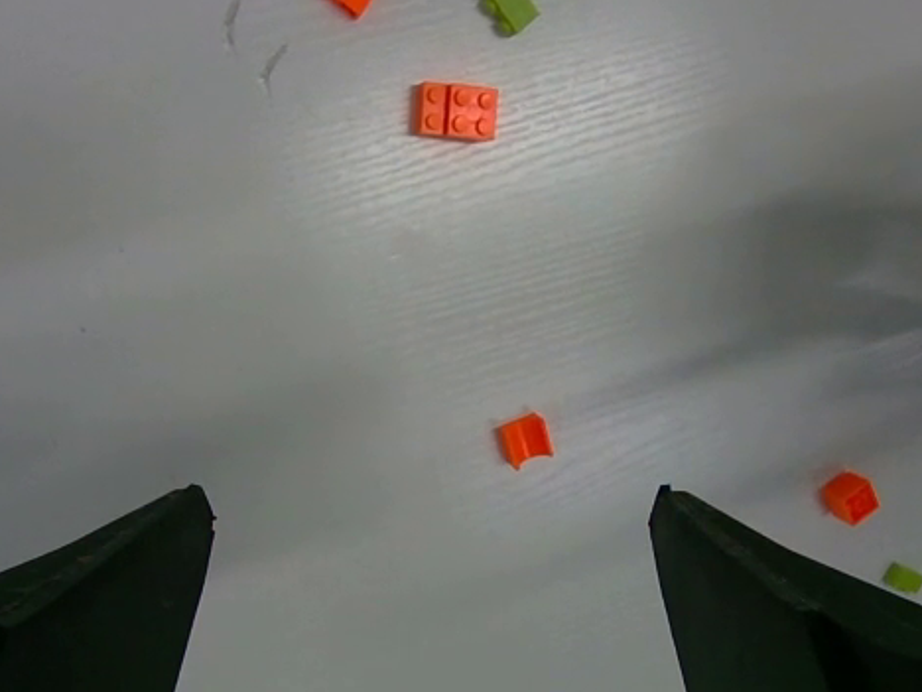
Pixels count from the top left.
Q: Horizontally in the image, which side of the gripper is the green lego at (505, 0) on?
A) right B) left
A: A) right
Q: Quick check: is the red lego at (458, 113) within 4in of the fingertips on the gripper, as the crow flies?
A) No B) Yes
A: A) No
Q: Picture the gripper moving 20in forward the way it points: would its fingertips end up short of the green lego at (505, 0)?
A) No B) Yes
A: A) No
